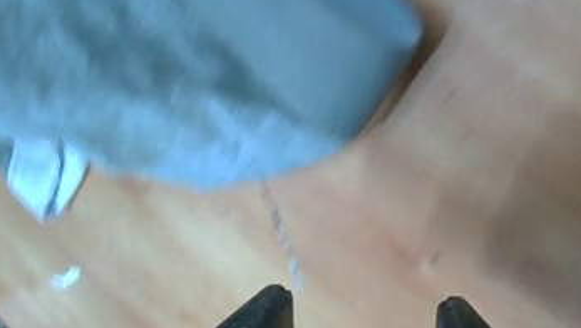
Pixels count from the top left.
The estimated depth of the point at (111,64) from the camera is 0.168 m.
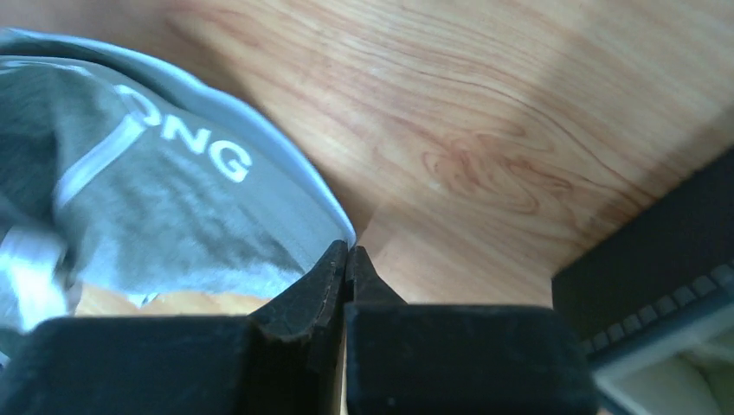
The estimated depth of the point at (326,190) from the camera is 0.161 m.
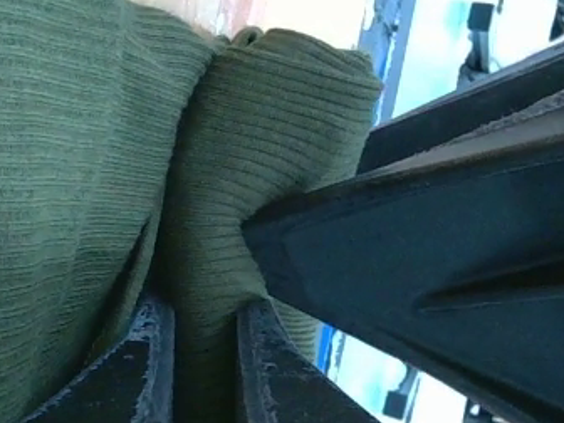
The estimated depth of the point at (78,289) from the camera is 0.102 m.
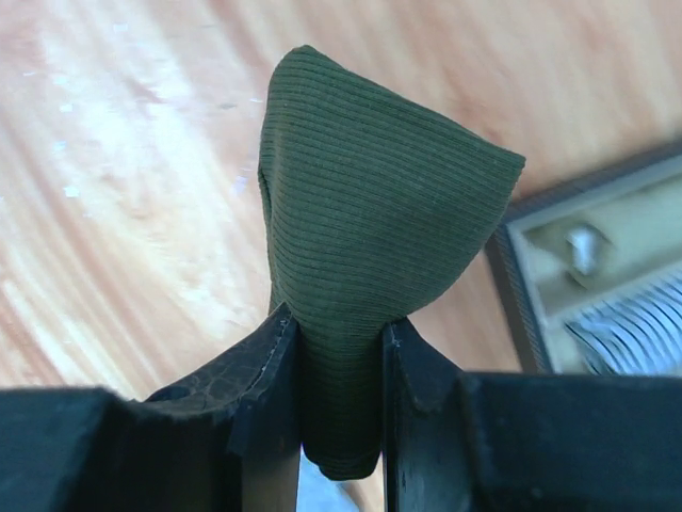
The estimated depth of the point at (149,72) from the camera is 0.262 m.
